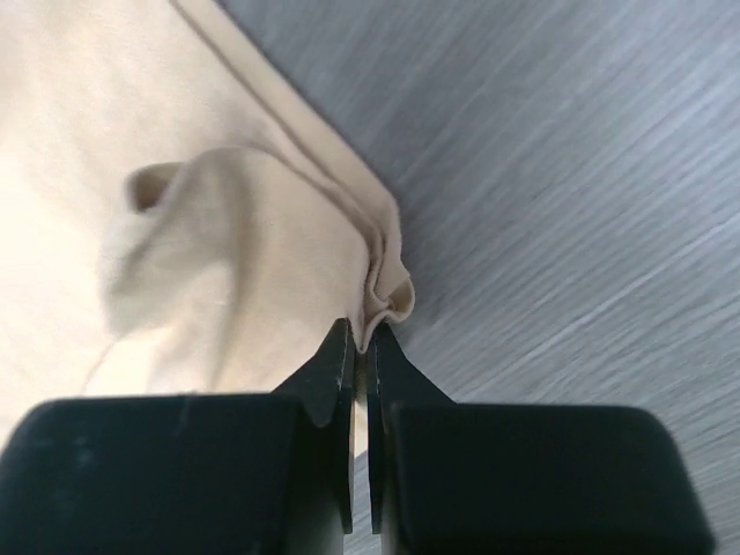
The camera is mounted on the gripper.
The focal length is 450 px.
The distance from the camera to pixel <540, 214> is 5 inches.
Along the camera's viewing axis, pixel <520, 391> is 6 inches out.
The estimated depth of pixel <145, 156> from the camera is 6 inches.
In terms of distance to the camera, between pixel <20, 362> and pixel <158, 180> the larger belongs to pixel <20, 362>.
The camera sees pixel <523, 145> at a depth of 5 inches.
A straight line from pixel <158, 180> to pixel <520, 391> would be 6 inches long.
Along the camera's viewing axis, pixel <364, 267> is 6 inches out.
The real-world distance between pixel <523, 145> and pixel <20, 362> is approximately 10 inches.
